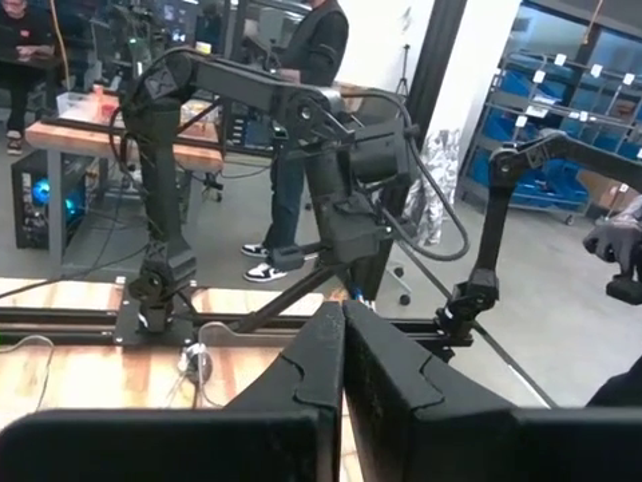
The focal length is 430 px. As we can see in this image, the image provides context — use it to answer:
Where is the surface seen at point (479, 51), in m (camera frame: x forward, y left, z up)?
(2.362, -0.854, 1.023)

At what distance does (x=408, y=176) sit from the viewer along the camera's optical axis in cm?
49.8

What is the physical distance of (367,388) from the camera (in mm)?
79

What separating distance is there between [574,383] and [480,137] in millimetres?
3018

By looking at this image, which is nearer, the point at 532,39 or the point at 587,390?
the point at 587,390

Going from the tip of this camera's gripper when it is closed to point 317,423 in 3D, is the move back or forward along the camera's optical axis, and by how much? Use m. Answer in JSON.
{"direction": "back", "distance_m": 0.074}

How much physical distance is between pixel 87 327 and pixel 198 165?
48.11 inches

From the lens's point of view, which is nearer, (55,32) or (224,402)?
(224,402)

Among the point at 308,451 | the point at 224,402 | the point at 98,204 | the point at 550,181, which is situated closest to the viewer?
the point at 308,451

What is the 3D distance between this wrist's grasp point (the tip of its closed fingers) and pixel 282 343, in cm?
71.3

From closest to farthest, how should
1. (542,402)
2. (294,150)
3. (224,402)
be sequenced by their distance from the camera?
1. (294,150)
2. (224,402)
3. (542,402)

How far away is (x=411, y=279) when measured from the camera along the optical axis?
306.2 cm

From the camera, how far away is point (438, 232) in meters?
2.466

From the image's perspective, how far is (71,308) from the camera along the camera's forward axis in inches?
28.78

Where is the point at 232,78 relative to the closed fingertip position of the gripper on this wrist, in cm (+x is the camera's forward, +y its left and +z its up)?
(42.4, 11.7, 22.2)

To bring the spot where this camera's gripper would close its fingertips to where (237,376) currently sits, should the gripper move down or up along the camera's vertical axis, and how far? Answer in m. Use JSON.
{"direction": "down", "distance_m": 0.201}

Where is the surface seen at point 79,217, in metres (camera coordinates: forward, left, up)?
(2.512, 1.435, 0.139)

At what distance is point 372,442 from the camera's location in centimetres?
7.7

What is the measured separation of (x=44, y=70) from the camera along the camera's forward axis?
359.6 centimetres

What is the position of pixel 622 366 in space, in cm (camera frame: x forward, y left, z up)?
(268.0, -184.5, -76.7)

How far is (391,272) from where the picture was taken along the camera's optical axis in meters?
3.058

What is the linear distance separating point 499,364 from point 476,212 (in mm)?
2456

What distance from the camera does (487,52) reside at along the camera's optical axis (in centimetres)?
242.6

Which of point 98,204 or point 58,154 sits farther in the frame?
point 98,204

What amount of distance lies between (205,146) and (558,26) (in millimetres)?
4210

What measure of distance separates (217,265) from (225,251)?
20.8 centimetres

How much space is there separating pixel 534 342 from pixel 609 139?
3182 mm
